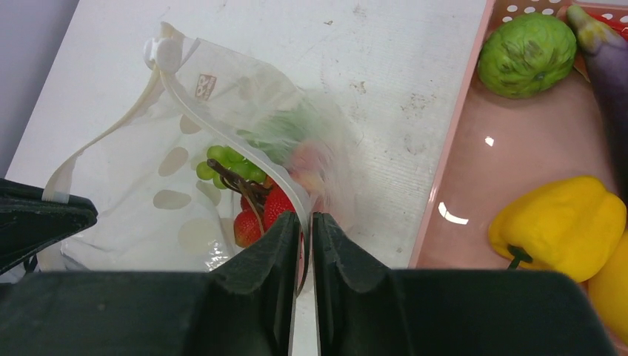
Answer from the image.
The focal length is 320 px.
Question: If the camera had to dodge the green round fruit at <526, 59>, which way should it dodge, right or left?
Answer: left

Question: Plotting raw top-origin pixel (x, y) centers on a standard y-up chart, which point sits nearer the chart's bottom, the yellow pepper at <555, 231> or the purple eggplant at <603, 44>?
Answer: the purple eggplant

Question: Using clock directions with 12 straight ahead, is the purple eggplant at <603, 44> nearer 9 o'clock or 3 o'clock for someone in front of the camera facing it?
Answer: 9 o'clock

Question: If objects in the photo were listed from top to bottom, which of the green round fruit at <526, 59> or the yellow pepper at <555, 231> would come earlier?
Answer: the green round fruit

